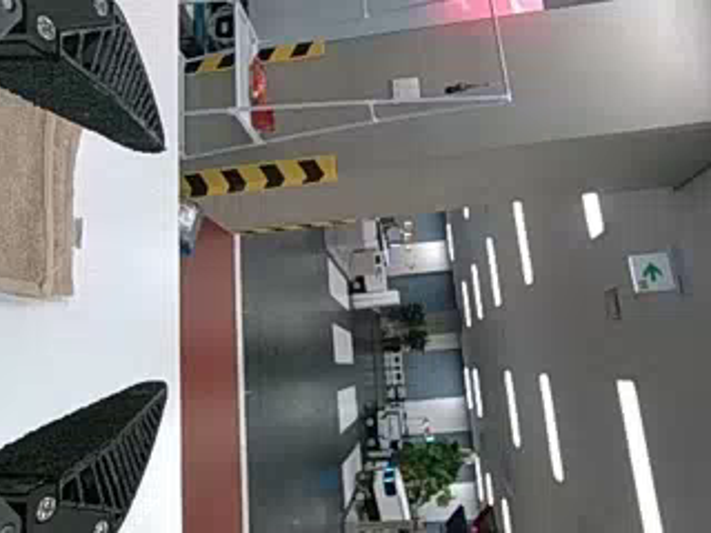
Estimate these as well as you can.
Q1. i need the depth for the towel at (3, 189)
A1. 1.1 ft

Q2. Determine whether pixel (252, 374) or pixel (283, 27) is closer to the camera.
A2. pixel (283, 27)

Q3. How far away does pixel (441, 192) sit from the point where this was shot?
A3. 8.5 ft

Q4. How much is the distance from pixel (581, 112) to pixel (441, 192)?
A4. 2.5 ft

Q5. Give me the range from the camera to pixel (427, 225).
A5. 40.3 ft

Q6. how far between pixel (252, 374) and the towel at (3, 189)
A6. 10.2 ft

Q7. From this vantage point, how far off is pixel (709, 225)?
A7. 8.3 ft

